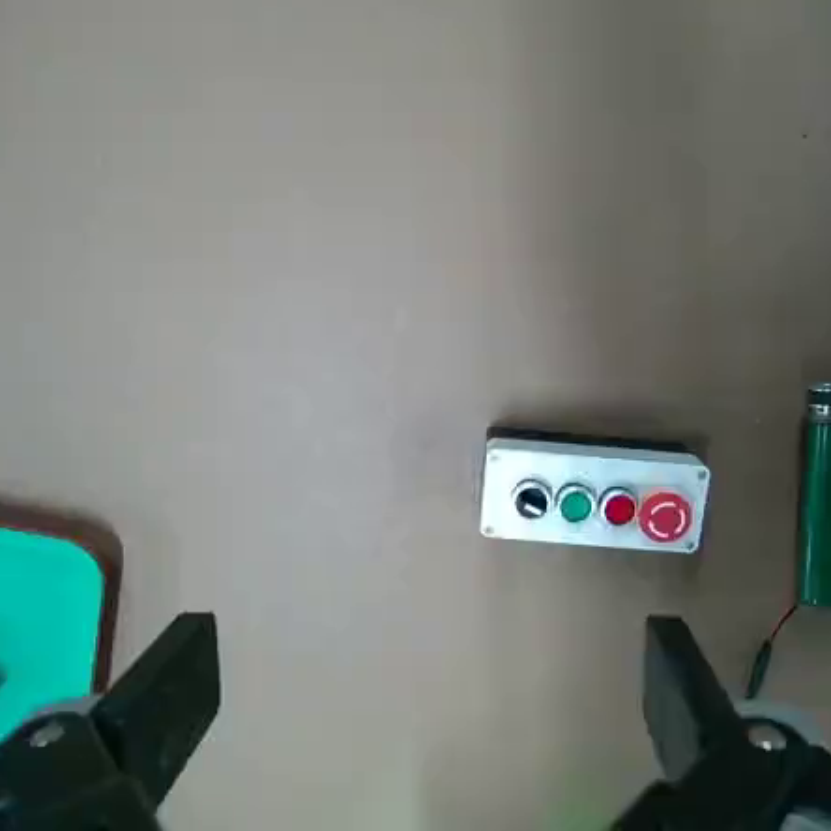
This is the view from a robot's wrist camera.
Question: Relative to my fingertips, how far to the side is the red button at (665, 517)?
Answer: right 5.6 inches

Question: What lateral offset separates the green button at (577, 504) from the gripper's fingertips?
Answer: right 3.1 inches

Question: how far till the fingertips are even with the red button at (665, 517)
Answer: 14.7 inches

